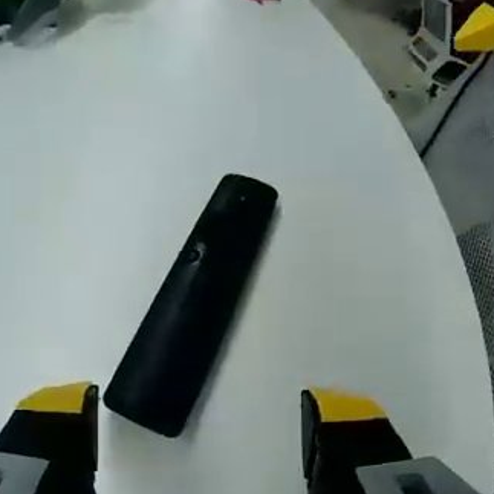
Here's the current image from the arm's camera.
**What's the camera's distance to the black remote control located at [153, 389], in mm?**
124 mm.

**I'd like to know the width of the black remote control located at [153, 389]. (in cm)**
3.7 cm.

